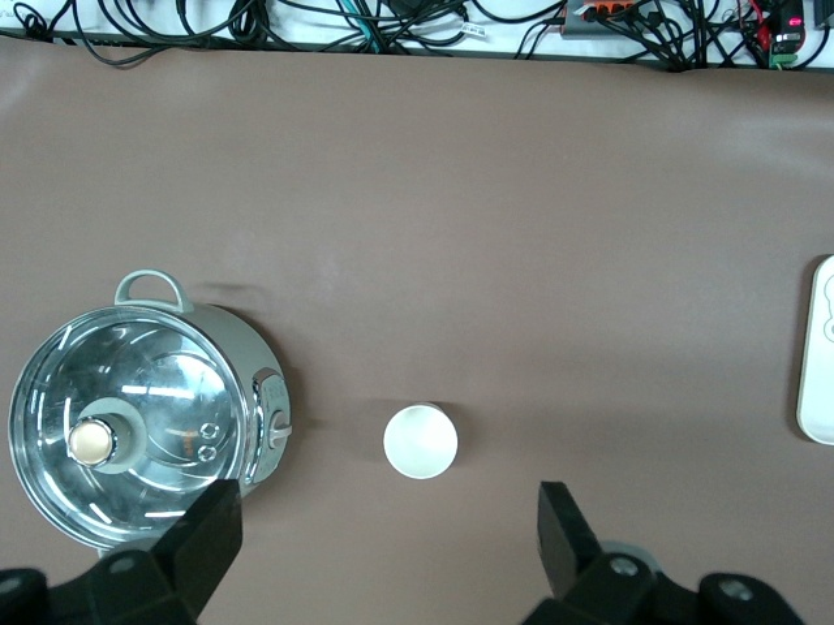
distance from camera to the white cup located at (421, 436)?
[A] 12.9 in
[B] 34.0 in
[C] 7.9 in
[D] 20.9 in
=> [D] 20.9 in
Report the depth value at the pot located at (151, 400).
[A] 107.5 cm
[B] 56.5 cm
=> [B] 56.5 cm
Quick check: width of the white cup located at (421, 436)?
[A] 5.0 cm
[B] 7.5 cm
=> [B] 7.5 cm
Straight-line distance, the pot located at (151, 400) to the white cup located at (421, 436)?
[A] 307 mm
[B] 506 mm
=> [A] 307 mm
